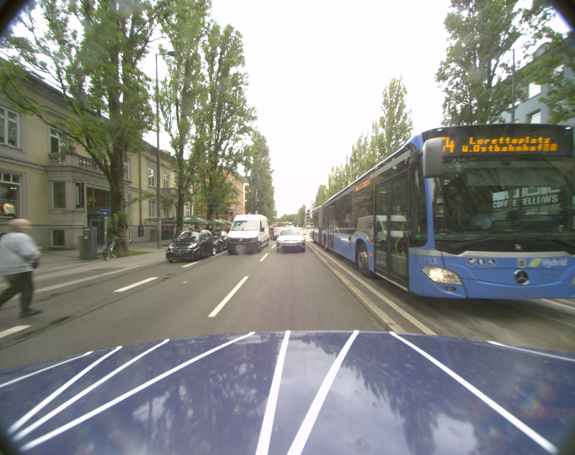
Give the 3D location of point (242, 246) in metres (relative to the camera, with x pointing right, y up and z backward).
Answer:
(-2.69, -0.97, -11.75)

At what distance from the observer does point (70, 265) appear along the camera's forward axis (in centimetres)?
905

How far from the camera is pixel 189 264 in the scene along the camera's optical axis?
9.64 meters

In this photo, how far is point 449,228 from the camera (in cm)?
446

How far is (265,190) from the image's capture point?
2191 inches

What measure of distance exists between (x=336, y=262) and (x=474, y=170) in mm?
6086

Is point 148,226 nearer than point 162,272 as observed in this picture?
No

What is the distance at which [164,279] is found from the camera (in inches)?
274

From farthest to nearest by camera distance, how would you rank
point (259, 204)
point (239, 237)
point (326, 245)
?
point (259, 204) > point (239, 237) > point (326, 245)

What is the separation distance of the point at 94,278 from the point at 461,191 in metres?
10.6

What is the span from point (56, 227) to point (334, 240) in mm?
18158

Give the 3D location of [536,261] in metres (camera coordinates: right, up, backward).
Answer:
(3.82, -0.49, -3.12)

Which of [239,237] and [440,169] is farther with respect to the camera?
[239,237]

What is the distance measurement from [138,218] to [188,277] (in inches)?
758

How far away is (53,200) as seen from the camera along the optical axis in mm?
13702

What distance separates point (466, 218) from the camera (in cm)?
439

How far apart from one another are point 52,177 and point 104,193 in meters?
4.09

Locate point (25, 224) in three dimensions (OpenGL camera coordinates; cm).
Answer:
(-1613, 29, -1238)

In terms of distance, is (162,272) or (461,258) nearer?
(461,258)

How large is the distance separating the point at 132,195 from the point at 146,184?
255 centimetres

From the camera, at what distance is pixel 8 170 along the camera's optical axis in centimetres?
1170

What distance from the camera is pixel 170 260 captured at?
915 centimetres

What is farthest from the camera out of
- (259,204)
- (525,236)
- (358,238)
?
(259,204)
